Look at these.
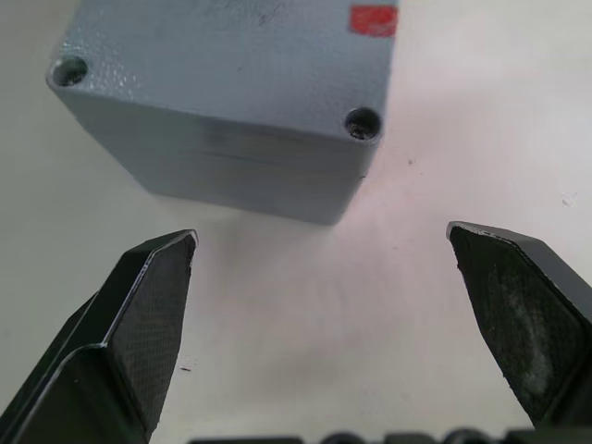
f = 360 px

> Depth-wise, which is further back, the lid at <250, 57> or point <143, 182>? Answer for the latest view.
point <143, 182>
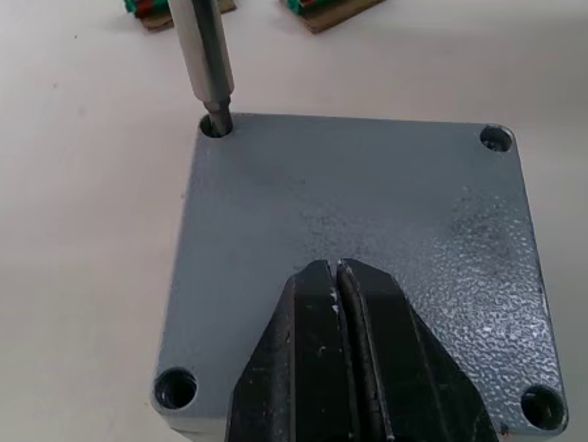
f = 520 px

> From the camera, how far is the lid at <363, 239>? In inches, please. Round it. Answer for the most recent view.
4
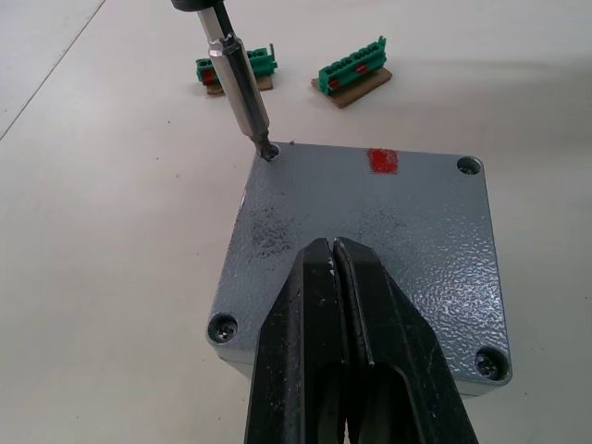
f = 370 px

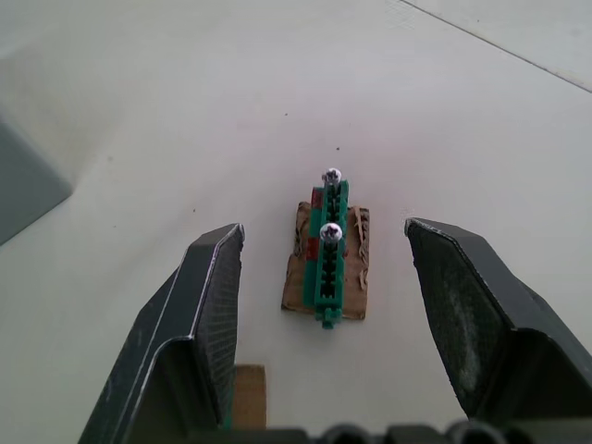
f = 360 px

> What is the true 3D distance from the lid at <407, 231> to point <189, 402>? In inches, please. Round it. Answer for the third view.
3
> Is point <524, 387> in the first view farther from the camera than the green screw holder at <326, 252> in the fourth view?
No
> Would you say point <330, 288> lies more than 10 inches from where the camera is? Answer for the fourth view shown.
No
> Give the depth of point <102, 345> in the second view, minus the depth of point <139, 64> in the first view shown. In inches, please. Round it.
2
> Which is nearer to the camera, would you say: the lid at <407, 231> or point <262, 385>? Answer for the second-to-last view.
point <262, 385>
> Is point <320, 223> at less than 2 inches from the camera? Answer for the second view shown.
No
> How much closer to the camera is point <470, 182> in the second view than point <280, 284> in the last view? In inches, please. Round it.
1
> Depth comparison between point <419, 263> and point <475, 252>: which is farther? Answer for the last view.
point <419, 263>
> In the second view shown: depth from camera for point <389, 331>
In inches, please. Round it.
3
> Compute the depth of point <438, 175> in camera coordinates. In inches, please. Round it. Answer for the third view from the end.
4
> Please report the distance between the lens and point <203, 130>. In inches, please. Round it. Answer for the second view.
5
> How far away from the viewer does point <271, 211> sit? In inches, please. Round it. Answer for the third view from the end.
4
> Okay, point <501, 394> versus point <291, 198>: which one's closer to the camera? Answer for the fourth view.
point <501, 394>
